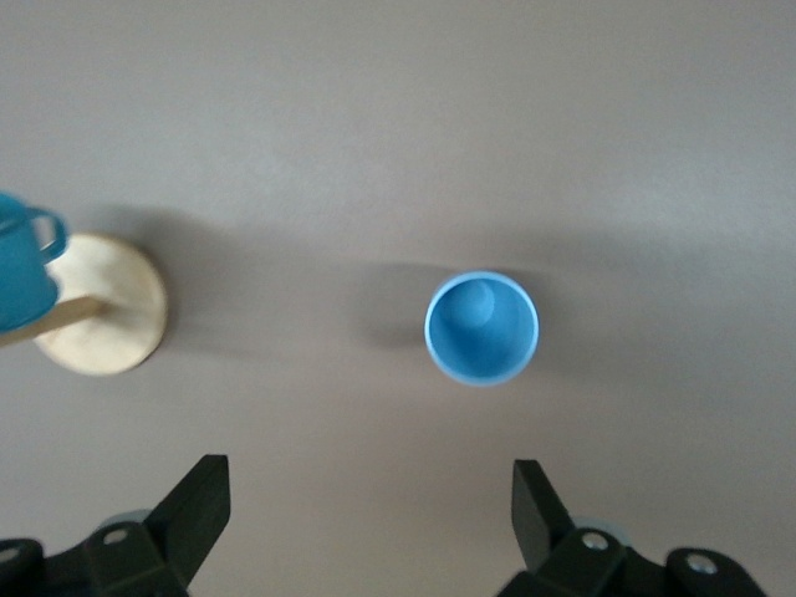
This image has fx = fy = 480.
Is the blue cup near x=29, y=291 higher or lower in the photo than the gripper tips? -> higher
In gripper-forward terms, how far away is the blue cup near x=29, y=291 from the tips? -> 153 millimeters
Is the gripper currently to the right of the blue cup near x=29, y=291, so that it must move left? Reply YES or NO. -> YES
